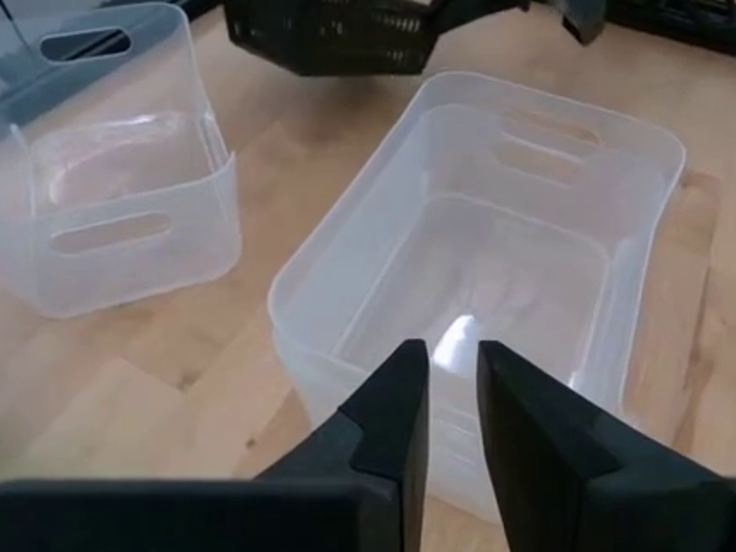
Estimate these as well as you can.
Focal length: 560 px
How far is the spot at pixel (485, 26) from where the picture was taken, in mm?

Looks like 555 mm.

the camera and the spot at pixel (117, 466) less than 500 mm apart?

Yes

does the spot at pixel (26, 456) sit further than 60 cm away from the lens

No

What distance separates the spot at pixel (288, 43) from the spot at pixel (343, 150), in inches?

Roughly 3.4 in in a straight line.

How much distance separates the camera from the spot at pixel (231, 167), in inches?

Looks like 11.8 in.

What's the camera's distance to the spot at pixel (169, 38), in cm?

Roughly 41.0 cm.

